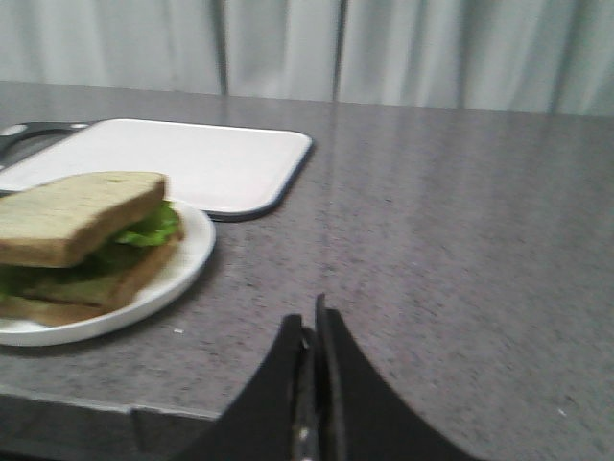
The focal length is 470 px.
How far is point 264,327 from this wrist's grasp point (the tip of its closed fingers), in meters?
0.197

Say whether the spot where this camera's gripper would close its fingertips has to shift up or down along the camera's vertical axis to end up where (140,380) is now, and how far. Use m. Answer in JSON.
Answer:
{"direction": "down", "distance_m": 0.059}

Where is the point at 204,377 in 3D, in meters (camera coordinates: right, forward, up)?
(-0.057, 0.271, -0.090)

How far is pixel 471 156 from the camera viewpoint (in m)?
0.578

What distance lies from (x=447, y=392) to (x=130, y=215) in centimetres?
22.4

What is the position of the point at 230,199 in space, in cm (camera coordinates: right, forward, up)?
(-7.1, 45.6, 1.9)

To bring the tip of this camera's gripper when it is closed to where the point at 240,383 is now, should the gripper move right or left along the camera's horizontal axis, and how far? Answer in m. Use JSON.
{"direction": "left", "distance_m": 0.039}

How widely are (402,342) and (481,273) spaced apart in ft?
0.345

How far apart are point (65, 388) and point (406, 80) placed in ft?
2.170

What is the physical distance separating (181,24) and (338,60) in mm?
263

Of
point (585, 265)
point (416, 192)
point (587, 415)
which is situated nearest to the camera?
point (587, 415)

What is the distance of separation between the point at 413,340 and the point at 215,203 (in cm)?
23.3

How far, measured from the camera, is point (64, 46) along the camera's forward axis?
0.846 m

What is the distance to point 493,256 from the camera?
1.252ft

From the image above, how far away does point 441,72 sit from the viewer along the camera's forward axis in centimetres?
74.2

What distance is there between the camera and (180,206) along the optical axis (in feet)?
1.361

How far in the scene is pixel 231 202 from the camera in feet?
1.476

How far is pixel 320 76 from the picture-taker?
781 millimetres

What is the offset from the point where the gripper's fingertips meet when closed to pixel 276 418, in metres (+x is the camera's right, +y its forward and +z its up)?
(-0.007, -0.046, 0.002)

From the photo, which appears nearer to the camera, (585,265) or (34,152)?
(585,265)

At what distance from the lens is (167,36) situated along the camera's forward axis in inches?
31.37

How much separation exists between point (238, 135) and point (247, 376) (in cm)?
40.6

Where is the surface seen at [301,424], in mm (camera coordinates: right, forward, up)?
(0, 69, -30)

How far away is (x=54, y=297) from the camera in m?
0.294

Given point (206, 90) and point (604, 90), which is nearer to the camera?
point (604, 90)

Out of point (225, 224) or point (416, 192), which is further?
point (416, 192)

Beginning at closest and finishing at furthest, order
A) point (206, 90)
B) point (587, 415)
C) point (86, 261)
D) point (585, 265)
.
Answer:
point (587, 415) → point (86, 261) → point (585, 265) → point (206, 90)
